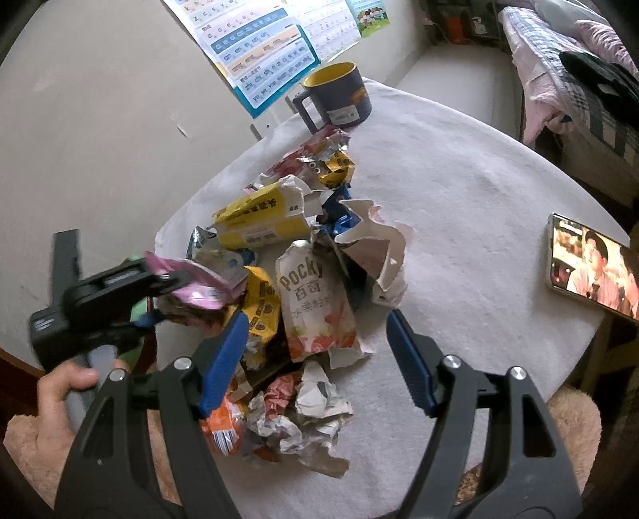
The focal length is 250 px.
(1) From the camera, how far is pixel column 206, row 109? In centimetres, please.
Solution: 53.2 centimetres
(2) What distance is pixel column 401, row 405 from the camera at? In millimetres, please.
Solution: 147 millimetres
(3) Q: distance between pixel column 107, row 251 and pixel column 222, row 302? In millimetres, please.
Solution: 503 millimetres
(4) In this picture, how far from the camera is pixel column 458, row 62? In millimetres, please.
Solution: 1107 millimetres
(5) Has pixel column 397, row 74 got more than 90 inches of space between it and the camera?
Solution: no
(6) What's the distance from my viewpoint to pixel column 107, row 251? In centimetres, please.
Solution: 44.6 centimetres
